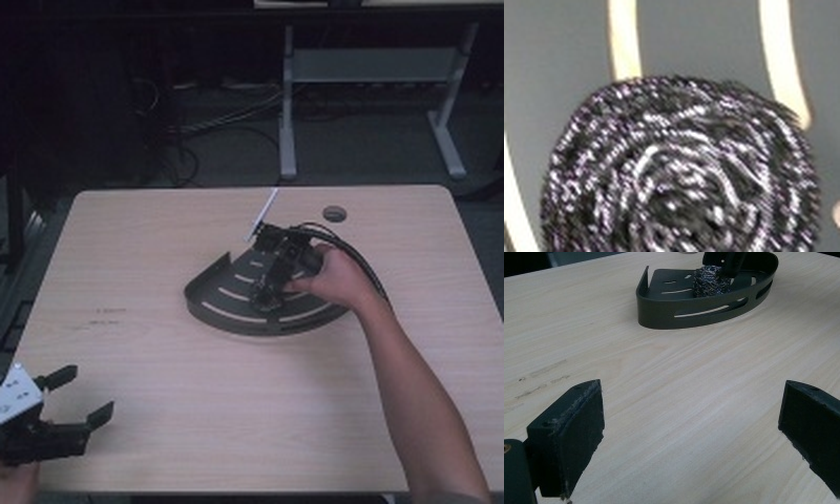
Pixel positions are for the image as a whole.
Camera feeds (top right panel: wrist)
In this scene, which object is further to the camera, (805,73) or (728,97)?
(805,73)

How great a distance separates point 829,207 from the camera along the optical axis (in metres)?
0.139

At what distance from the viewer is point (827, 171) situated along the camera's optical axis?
0.459ft

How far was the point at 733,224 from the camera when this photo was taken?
101 millimetres

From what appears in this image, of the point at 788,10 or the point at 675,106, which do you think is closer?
the point at 675,106

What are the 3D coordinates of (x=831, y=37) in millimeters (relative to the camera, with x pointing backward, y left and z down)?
(-143, -41, -22)

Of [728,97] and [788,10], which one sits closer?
[728,97]

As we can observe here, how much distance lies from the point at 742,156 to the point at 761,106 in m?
0.011

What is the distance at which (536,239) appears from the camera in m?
0.139

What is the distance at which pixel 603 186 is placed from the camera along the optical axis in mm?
104

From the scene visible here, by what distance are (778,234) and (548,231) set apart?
0.048m

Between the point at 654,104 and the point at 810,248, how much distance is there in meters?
0.042

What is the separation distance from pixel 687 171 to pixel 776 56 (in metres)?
0.054

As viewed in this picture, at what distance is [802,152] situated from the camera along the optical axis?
10.6 centimetres

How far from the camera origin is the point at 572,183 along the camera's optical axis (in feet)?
0.350

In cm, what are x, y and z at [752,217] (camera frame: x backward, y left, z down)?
(-10.2, -1.5, 1.8)

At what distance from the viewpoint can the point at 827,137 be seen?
0.462 ft
